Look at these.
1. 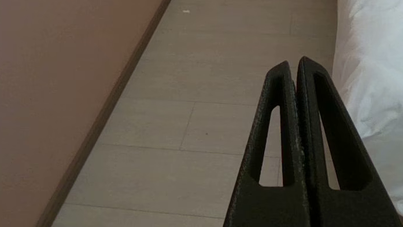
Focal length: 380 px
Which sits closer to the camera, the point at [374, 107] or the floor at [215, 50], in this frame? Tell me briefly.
The point at [374, 107] is in front.
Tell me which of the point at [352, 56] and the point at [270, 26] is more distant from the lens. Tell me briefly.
The point at [270, 26] is further.
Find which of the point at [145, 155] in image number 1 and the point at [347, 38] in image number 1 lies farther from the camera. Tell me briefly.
The more distant is the point at [145, 155] in image number 1.
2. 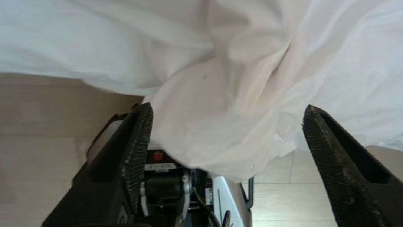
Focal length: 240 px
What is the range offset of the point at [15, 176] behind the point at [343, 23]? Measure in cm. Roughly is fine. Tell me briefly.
by 86 cm
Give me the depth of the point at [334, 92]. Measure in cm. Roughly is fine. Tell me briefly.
31 cm or so.
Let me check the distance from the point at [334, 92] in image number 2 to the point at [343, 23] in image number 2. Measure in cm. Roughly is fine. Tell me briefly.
Roughly 8 cm.
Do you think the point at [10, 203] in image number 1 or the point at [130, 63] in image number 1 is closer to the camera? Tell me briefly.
The point at [10, 203] in image number 1 is nearer.
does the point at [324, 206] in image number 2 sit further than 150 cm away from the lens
No.
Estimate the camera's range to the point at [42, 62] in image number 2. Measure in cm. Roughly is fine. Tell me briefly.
Its depth is about 33 cm.
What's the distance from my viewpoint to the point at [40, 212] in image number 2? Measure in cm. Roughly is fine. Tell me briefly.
Its depth is about 120 cm.
